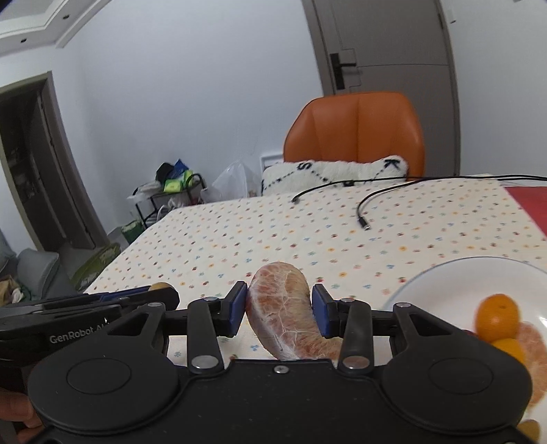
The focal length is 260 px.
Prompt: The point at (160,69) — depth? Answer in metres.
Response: 1.56

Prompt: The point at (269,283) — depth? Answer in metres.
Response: 0.13

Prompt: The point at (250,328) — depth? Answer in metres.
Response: 0.23

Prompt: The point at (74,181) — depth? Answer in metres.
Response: 2.07

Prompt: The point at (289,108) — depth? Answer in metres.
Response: 1.54

